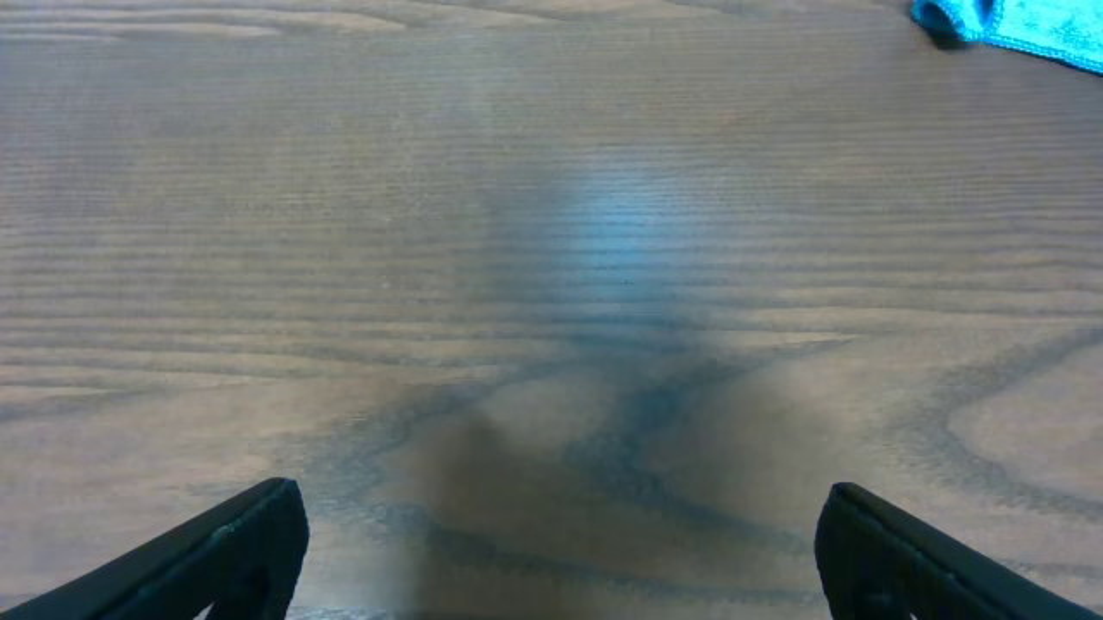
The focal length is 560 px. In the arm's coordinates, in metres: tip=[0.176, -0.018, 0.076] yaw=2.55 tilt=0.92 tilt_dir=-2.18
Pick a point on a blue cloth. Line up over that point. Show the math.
Blue cloth: at (1052, 28)
Where the gripper would land: (544, 544)
Offset right in the picture ≈ 0.242 m
Offset up in the picture ≈ 0.233 m
Picture right, in the arm's axes = (cos(yaw), sin(yaw)) = (cos(2.55), sin(2.55)) = (-0.830, 0.558)
Picture up, in the arm's axes = (-sin(yaw), cos(yaw)) = (-0.558, -0.830)
Move = offset right × picture right + offset up × picture up = 0.242 × (-0.830, 0.558) + 0.233 × (-0.558, -0.830) = (-0.331, -0.058) m
Target = tip + move = (0.176, -0.018) + (-0.331, -0.058) = (-0.155, -0.076) m
Length of the move = √((-0.331)² + (-0.058)²) = 0.336 m
Lined up to begin with (within 0.02 m)? 0.336 ≥ 0.02, so no
